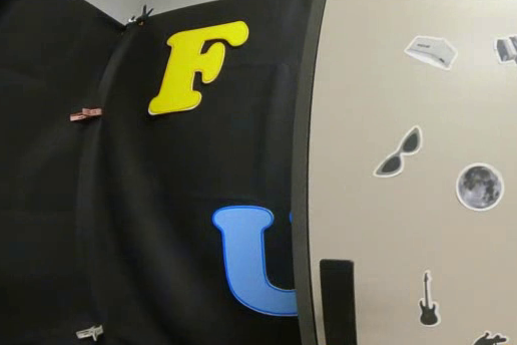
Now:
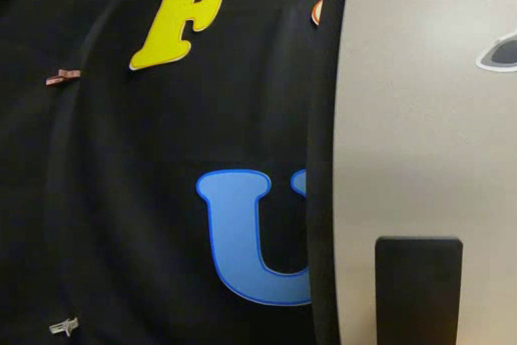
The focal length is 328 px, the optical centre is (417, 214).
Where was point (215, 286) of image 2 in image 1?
[228, 300]
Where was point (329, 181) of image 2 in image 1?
[302, 234]
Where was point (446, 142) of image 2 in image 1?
[355, 215]
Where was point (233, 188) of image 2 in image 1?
[243, 220]
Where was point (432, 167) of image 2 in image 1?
[349, 228]
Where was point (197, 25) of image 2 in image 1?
[206, 77]
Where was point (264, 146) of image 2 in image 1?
[266, 187]
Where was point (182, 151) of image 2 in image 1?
[200, 189]
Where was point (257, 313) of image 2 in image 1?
[264, 321]
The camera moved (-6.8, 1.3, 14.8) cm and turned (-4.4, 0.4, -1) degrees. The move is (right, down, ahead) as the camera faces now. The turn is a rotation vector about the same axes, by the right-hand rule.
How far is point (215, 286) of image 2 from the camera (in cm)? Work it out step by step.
Match in image 1: (228, 300)
Lens distortion: too large to triangulate
Estimated depth ~ 63.0 cm
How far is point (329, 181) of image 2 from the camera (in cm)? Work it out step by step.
Match in image 1: (302, 234)
Lens distortion: too large to triangulate
Estimated depth ~ 13.6 cm
